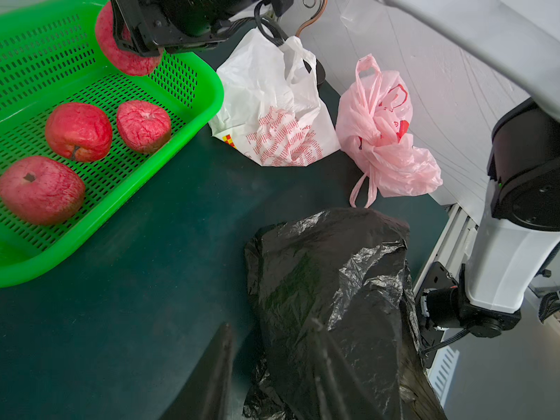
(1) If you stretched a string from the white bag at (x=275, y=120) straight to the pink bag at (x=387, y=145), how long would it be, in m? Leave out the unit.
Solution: 0.191
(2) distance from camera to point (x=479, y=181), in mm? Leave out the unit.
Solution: 590
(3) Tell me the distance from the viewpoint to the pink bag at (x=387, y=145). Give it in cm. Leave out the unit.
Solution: 39.4
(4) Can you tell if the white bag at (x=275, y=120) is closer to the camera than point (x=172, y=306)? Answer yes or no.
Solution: no
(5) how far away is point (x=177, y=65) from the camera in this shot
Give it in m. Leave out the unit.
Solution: 0.370
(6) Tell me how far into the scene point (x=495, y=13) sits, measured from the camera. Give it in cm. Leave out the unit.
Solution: 12.3
